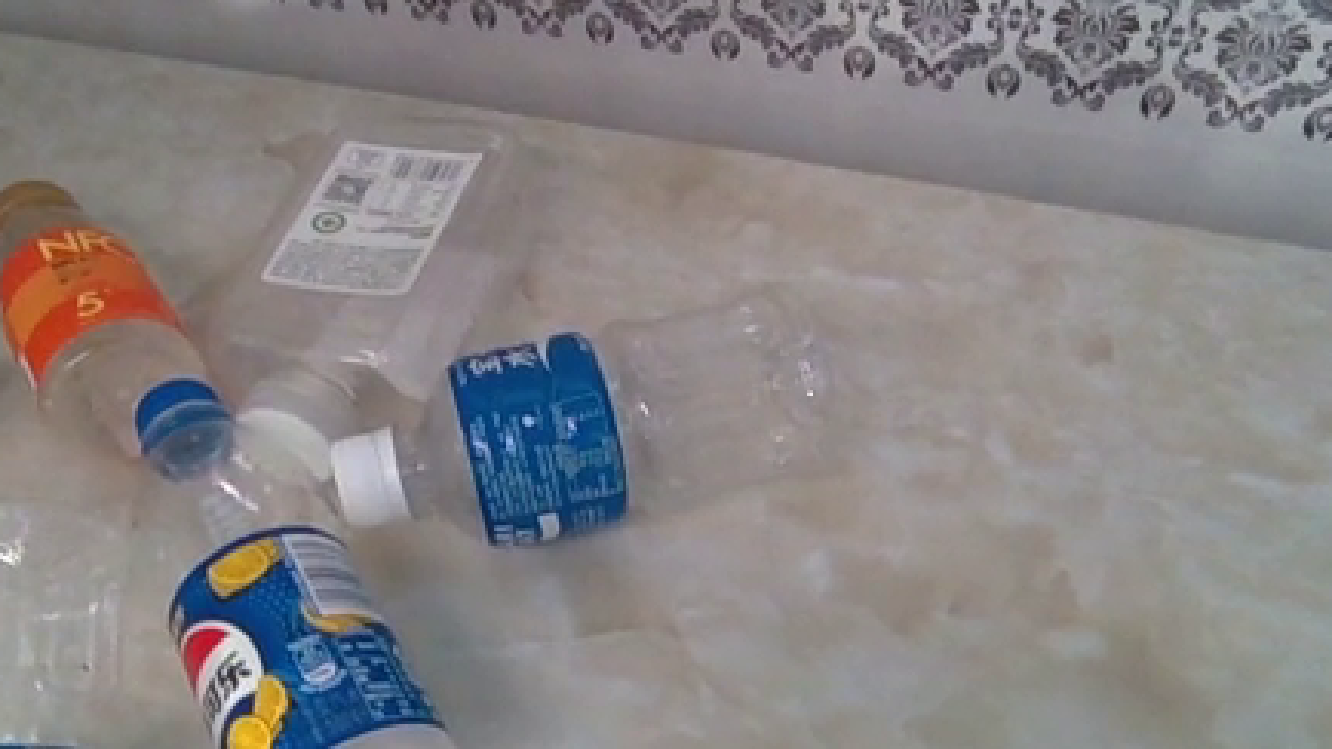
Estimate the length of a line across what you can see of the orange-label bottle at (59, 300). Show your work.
Real size ~ 5.3 cm
Edges: (4, 323), (143, 266)
Apparent size = sqrt((143 - 4)**2 + (323 - 266)**2) = 150 px
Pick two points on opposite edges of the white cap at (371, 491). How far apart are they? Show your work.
Real size ~ 2.8 cm
Edges: (359, 436), (378, 523)
Apparent size = sqrt((378 - 359)**2 + (523 - 436)**2) = 89 px
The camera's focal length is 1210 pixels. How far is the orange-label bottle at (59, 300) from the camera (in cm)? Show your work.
Depth = focal length * real size / apparent size = 1210 * 5.3 / 150 = 42.8 cm
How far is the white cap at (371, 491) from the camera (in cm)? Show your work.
Depth = focal length * real size / apparent size = 1210 * 2.8 / 89 = 38.1 cm
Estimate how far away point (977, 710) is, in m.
0.351
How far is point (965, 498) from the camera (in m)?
0.403
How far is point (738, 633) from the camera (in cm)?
37.6
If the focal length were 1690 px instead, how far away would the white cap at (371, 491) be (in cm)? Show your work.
Depth = focal length * real size / apparent size = 1690 * 2.8 / 89 = 53.2 cm
